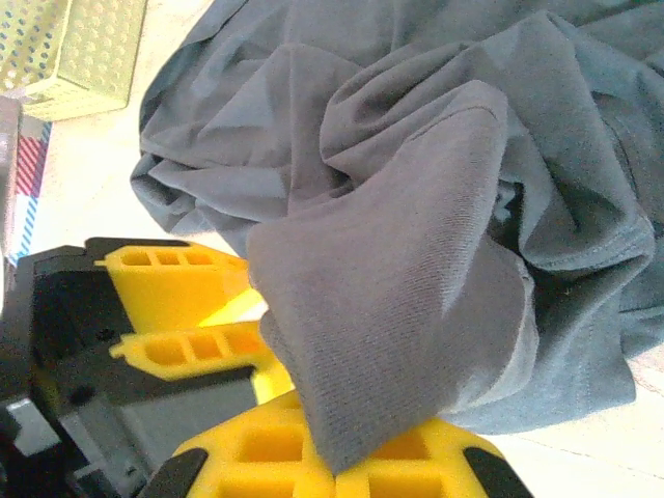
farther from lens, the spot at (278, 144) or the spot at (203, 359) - the spot at (278, 144)
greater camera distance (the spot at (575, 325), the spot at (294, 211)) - the spot at (294, 211)
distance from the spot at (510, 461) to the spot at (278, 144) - 25.9 centimeters
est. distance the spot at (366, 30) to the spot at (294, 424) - 27.4 centimeters
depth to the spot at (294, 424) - 7.1 centimeters
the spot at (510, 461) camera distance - 22.1 centimeters
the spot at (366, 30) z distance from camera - 27.6 centimeters
